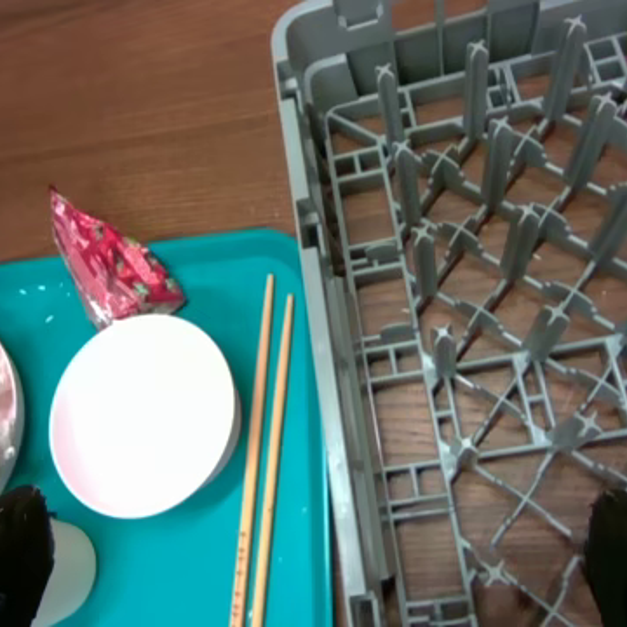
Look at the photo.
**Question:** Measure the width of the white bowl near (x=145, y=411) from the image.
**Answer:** Around 0.12 m.

